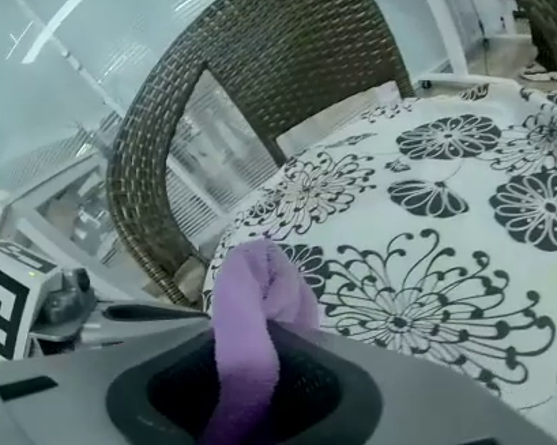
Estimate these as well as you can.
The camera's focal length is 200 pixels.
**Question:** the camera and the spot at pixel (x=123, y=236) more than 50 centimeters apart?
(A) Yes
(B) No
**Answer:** B

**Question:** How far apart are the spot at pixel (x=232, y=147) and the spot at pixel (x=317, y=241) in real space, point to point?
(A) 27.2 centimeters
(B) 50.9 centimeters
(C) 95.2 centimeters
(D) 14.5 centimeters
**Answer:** C

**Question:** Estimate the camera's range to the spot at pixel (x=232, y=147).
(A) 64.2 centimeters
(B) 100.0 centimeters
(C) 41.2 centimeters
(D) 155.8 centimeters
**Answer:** B

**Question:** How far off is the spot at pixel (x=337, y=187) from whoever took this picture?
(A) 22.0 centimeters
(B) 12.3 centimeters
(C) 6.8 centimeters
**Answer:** A

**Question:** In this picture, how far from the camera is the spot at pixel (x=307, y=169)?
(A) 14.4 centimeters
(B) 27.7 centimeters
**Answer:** B

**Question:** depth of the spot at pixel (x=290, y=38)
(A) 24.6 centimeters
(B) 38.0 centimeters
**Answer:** A

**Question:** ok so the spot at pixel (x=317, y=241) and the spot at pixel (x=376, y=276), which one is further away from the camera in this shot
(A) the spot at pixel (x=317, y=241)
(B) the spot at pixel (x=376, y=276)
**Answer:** A

